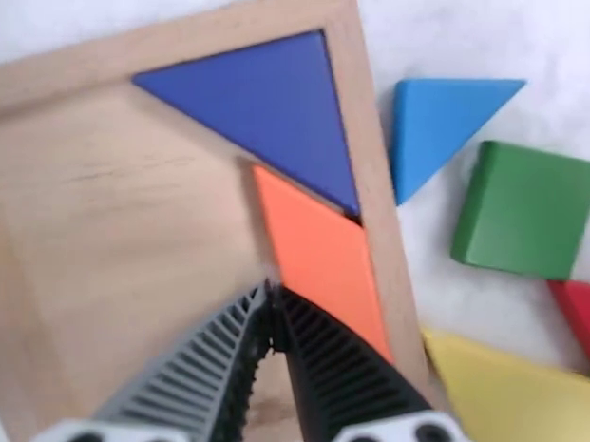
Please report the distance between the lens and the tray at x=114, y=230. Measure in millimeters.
119
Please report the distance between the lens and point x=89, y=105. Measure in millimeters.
111
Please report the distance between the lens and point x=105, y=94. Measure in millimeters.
110
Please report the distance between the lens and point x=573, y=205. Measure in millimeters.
123
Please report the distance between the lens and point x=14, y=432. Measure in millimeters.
124
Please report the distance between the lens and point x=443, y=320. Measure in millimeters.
136
